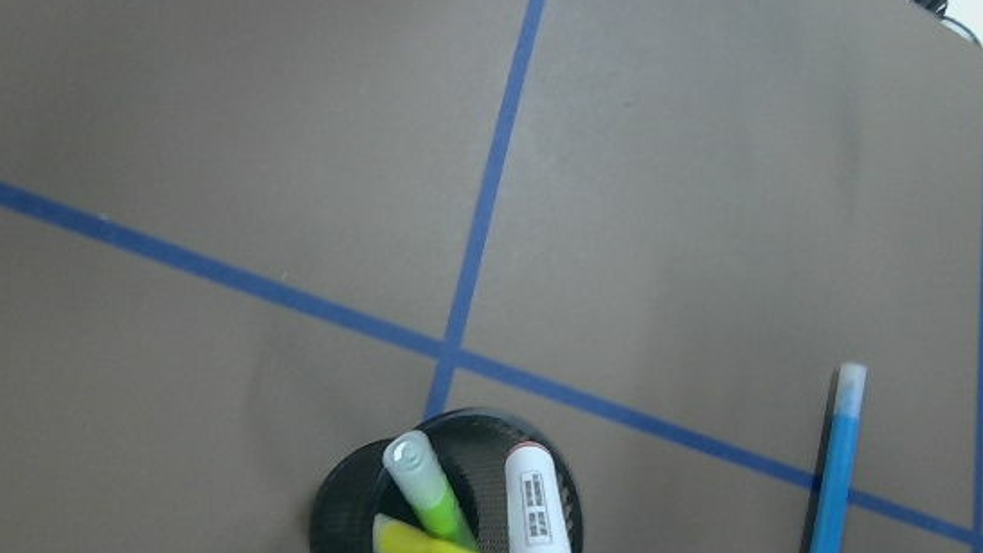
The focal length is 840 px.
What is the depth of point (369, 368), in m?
0.431
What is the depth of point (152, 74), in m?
0.420
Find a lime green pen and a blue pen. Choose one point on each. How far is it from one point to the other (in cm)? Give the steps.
Lime green pen: at (411, 460), depth ≈ 31.1 cm
Blue pen: at (850, 380), depth ≈ 56.8 cm
Gap across the image ≈ 27.1 cm
Depth gap = 56.8 − 31.1 = 25.7 cm
Distance = √(gap across the image² + depth gap²) = √(27.1² + 25.7²) = 37.3 cm
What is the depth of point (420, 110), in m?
0.487
